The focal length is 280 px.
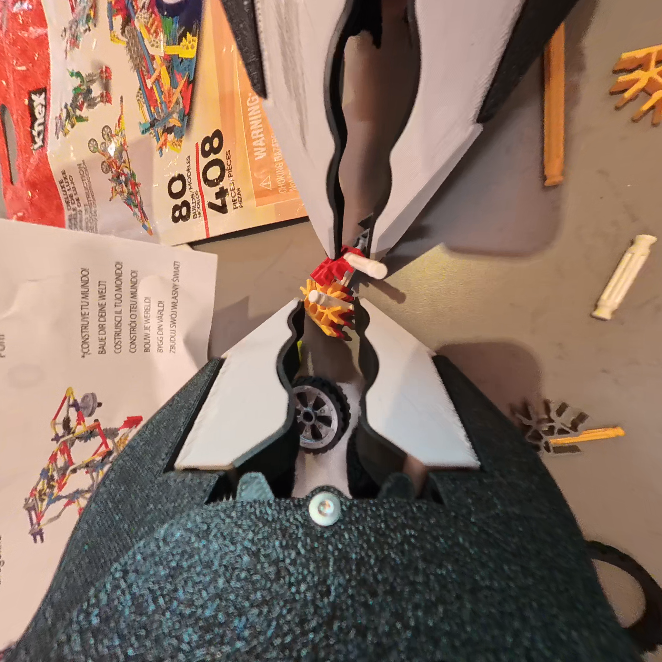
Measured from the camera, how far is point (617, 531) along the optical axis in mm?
119

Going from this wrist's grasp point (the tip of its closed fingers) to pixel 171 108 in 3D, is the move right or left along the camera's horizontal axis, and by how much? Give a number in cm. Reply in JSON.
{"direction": "left", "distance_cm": 10.7}

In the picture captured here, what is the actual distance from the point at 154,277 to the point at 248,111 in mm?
128

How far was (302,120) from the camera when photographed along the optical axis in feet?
0.29

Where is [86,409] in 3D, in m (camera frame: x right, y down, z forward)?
(-0.073, 0.024, 0.083)

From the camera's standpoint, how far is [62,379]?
79 mm

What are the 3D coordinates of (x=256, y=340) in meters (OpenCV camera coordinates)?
(-0.028, 0.003, 0.102)

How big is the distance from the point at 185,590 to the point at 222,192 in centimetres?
18.6

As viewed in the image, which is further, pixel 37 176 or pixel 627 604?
pixel 37 176

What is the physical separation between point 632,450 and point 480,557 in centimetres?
12.3

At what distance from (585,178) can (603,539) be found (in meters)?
0.15

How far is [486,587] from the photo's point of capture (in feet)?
0.14

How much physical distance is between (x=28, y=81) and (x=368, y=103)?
31.8 centimetres

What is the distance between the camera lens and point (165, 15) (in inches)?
7.03

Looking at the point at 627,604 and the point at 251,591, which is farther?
the point at 627,604

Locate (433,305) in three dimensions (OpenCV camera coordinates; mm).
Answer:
(52, -13, 140)

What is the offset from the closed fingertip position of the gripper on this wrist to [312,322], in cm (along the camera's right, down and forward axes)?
(-1.1, 1.0, 1.5)

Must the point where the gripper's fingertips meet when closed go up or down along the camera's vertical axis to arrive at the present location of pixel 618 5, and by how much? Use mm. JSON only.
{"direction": "up", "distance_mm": 109}

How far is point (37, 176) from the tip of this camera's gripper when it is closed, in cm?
29.8

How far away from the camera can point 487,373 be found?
0.438 ft

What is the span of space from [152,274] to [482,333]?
0.14 meters

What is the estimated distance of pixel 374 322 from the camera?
11.1 cm

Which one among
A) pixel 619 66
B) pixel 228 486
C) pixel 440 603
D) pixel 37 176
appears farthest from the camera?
pixel 37 176

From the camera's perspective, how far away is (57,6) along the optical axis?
0.724ft

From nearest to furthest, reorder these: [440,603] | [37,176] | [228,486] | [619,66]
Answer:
[440,603]
[228,486]
[619,66]
[37,176]

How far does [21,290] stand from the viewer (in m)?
0.07

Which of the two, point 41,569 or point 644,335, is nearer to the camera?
point 41,569
